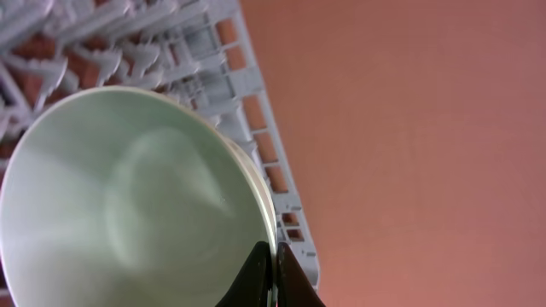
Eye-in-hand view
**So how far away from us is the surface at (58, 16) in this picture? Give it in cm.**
21.2 cm

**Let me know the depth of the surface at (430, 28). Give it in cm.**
36.7 cm

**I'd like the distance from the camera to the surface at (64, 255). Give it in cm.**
12.3 cm

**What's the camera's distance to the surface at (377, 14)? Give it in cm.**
38.4 cm

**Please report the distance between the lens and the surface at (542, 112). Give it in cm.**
35.4 cm

